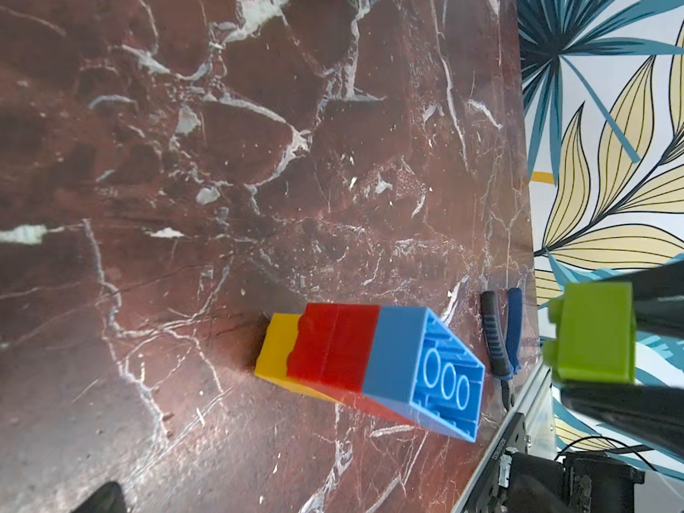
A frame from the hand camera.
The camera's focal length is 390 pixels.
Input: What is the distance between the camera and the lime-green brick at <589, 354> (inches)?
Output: 5.0 inches or so.
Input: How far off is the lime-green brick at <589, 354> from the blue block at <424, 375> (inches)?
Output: It comes to 2.1 inches.
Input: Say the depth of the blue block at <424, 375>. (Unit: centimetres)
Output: The camera is 13.6 centimetres from the blue block at <424, 375>.
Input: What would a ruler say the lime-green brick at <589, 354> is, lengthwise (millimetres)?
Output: It's 32 millimetres long.
